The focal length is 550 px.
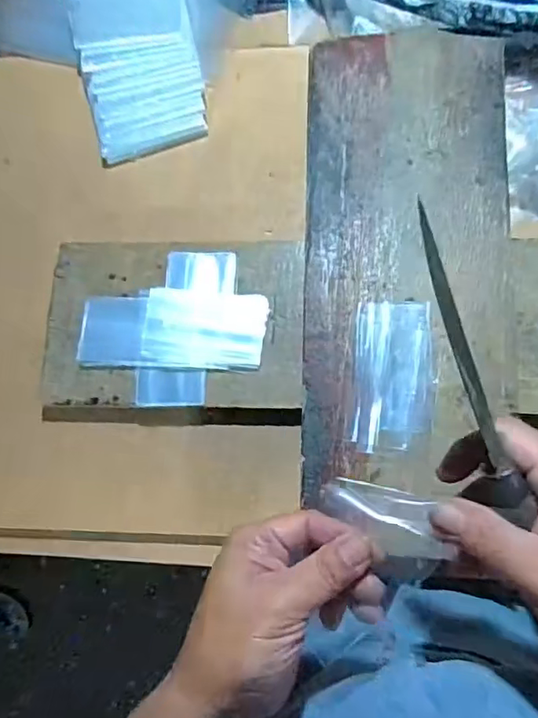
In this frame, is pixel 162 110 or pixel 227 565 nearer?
pixel 227 565

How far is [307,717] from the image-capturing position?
31.9cm

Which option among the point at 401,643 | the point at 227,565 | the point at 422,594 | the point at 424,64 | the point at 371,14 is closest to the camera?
the point at 227,565

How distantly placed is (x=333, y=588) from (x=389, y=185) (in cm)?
36.2

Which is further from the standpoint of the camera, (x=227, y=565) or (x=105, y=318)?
(x=105, y=318)

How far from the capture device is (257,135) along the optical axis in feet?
1.922

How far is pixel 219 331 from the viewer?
0.521m

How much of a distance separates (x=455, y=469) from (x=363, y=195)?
300 mm

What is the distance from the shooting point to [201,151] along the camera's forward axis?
1.949 ft

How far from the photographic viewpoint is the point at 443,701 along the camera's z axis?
29.6 cm

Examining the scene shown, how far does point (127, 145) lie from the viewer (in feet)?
1.911

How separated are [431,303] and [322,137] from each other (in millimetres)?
190

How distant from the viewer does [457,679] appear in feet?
1.005

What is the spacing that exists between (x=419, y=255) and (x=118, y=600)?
0.403 metres

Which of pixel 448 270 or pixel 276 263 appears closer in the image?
pixel 448 270

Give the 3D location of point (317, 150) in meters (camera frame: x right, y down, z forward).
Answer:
(0.046, -0.196, 0.524)

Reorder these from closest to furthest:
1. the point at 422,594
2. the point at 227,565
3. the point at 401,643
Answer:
1. the point at 227,565
2. the point at 401,643
3. the point at 422,594

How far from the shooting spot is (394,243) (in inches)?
19.46

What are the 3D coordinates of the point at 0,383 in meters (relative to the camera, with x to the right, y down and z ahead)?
(-0.323, 0.030, 0.684)

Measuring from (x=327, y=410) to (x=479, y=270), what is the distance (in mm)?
180

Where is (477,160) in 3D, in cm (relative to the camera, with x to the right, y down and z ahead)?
(18.9, -17.9, 49.8)

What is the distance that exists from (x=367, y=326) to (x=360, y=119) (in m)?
0.199

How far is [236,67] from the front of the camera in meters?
0.601
